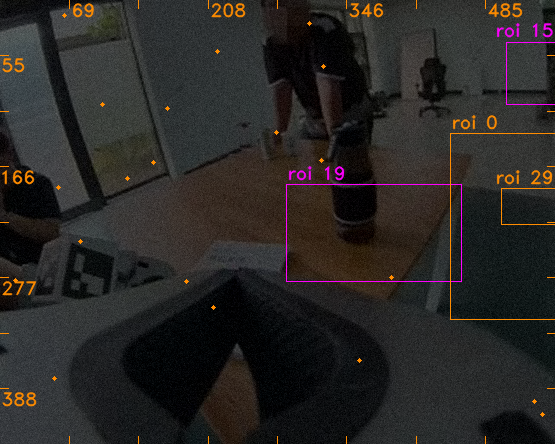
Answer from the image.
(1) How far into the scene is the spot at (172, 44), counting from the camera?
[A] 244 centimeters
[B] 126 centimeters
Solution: A
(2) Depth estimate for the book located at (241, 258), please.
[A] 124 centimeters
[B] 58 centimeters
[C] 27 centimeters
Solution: B
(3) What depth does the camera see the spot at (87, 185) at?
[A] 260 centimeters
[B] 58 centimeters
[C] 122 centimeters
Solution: A
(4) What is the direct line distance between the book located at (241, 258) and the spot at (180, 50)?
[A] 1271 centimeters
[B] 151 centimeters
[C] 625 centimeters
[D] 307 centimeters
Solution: D
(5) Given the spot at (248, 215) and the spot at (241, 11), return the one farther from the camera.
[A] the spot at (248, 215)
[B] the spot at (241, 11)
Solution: B
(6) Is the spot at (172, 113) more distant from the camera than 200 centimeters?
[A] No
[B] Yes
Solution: B
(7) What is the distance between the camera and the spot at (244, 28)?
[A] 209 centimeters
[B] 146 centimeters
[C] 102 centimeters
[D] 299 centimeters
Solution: D
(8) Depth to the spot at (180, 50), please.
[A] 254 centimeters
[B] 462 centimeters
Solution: A
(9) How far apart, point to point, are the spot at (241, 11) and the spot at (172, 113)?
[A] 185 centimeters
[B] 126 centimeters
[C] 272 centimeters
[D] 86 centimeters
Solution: A
